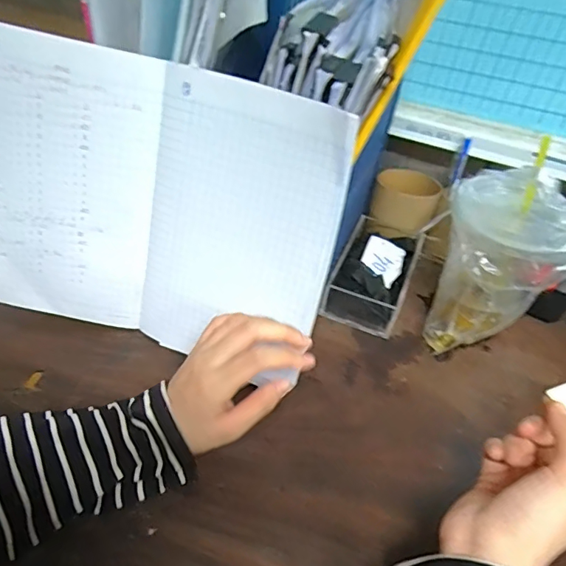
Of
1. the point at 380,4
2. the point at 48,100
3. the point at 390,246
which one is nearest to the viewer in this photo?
the point at 48,100

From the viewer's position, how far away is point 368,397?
0.46 m

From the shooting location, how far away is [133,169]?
1.366ft

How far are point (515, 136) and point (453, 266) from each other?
0.18m

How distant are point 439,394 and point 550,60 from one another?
35.8cm

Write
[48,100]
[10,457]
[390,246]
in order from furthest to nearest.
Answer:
[390,246], [48,100], [10,457]

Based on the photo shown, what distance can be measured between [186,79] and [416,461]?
0.37 m

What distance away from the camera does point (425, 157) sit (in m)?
0.64

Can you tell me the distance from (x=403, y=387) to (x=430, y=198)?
25.1 centimetres

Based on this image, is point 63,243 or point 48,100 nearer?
point 48,100

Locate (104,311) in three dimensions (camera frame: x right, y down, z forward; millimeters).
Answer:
(-182, 29, 471)

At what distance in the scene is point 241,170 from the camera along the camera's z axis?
1.244 ft

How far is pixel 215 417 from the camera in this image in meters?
0.34

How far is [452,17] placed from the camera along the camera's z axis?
53.2 cm

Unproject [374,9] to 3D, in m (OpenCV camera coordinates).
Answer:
(0.076, -0.230, 0.432)

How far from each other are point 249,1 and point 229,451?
1.253ft

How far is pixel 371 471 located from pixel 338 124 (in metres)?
0.28

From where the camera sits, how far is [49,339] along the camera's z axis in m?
0.45

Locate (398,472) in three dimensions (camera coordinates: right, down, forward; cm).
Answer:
(9.8, 16.2, 40.5)

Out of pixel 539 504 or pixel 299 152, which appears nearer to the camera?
pixel 539 504

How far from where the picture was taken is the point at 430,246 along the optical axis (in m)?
0.61

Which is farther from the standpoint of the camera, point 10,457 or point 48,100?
point 48,100

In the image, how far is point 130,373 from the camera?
445 millimetres
